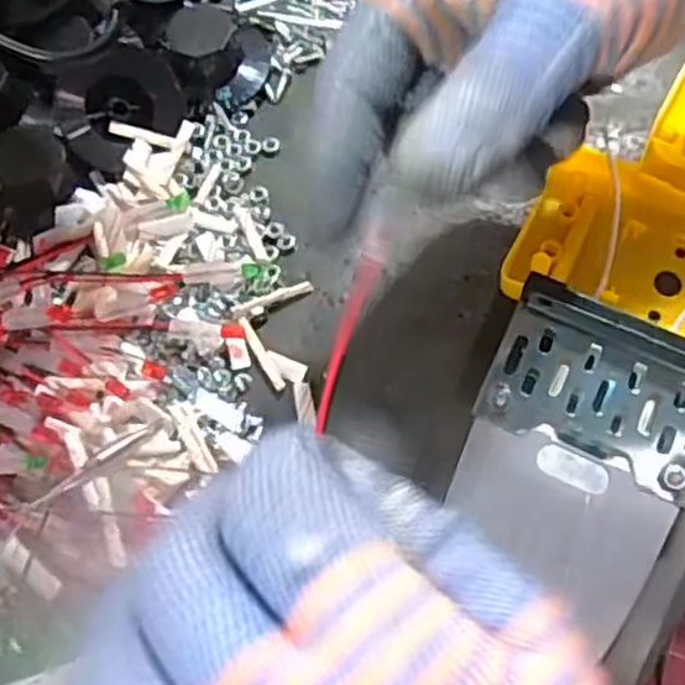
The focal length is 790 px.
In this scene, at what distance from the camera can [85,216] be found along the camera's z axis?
0.317 meters

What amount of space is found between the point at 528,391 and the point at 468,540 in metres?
0.107

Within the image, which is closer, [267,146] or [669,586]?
[669,586]

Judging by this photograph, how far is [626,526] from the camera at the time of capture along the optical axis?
0.814 ft

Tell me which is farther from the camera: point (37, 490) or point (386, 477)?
point (37, 490)

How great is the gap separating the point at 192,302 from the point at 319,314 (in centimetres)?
4.8

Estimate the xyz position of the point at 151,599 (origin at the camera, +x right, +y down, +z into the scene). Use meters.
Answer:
(-0.036, 0.049, 0.154)

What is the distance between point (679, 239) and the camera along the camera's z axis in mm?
293

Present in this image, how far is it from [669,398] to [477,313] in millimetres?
77

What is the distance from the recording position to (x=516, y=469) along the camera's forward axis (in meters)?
0.256

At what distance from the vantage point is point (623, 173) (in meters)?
0.288

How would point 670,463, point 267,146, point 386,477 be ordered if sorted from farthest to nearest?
point 267,146
point 670,463
point 386,477

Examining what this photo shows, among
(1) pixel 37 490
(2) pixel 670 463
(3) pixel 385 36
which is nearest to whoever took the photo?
(3) pixel 385 36

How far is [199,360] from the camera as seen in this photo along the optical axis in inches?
11.74

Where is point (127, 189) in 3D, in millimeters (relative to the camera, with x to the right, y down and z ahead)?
(-84, -61, 321)

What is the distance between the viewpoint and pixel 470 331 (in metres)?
0.294

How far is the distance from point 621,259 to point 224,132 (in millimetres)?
170

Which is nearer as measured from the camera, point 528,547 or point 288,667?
point 288,667

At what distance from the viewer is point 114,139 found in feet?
1.059

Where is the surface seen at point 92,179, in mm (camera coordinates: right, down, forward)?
(-99, -65, 324)

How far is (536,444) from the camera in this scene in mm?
258

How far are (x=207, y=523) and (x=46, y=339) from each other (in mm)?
171

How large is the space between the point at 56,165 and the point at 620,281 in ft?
0.724
